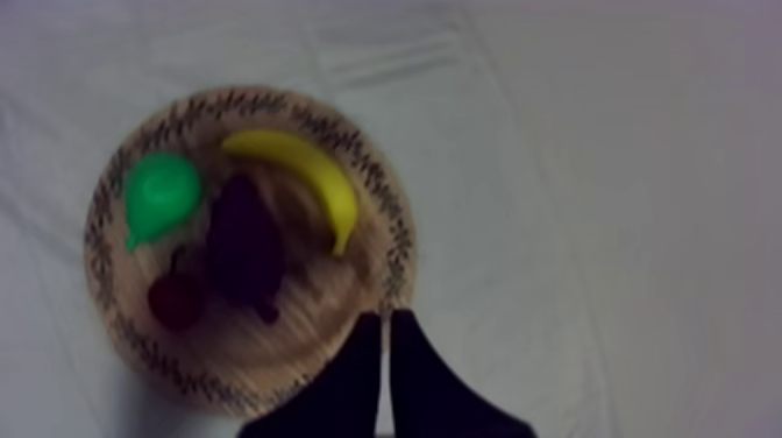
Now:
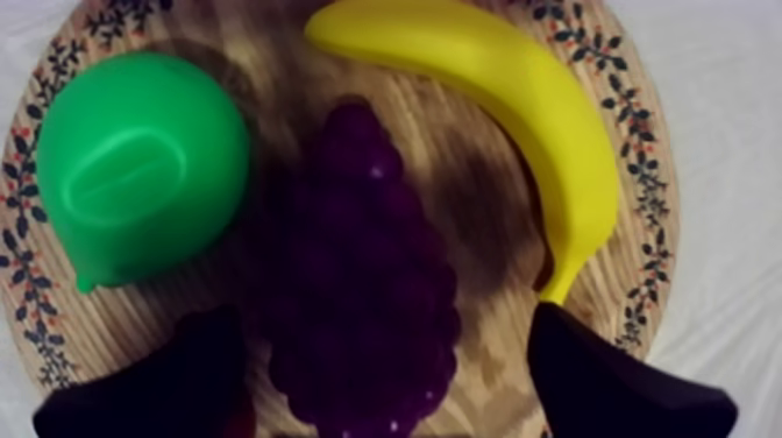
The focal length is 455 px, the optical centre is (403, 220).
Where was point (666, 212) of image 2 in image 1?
[400, 210]
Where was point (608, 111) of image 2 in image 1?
[355, 168]
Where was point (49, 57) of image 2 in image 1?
[117, 155]
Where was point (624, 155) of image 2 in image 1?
[366, 185]
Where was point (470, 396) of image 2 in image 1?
[308, 308]
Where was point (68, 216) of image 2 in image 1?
[144, 198]
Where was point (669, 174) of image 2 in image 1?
[397, 191]
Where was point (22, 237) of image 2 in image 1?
[100, 227]
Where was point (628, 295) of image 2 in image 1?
[387, 253]
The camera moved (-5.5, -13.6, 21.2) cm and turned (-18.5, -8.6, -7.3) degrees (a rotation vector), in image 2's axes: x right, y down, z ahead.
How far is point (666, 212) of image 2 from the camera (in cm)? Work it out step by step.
Same point in image 1: (400, 210)
Lens distortion: too large to triangulate
Depth ≈ 19.3 cm
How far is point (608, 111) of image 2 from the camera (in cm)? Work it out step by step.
Same point in image 1: (355, 168)
Lens distortion: too large to triangulate
Depth ≈ 17.5 cm
